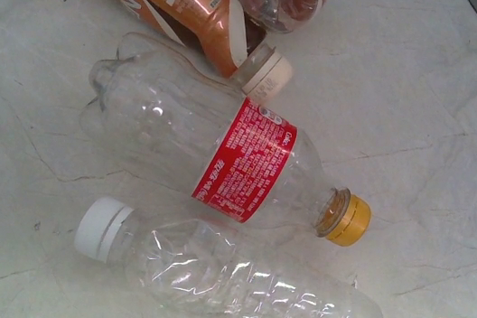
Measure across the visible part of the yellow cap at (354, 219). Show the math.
Actual size ≈ 2.8 cm
Opposite edges: (339, 245), (365, 201)
Size in pixels = √((365 − 339)² + (245 − 201)²) = 51 px
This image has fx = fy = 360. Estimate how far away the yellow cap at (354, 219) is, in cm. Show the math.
Depth = focal length × actual size / size in pixels = 360 × 2.8 / 51 = 19.8 cm
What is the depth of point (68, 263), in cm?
19.0
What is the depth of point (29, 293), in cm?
18.3
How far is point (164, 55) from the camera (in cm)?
16.8
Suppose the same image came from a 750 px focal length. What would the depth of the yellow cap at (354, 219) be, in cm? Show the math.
Depth = focal length × actual size / size in pixels = 750 × 2.8 / 51 = 41.2 cm
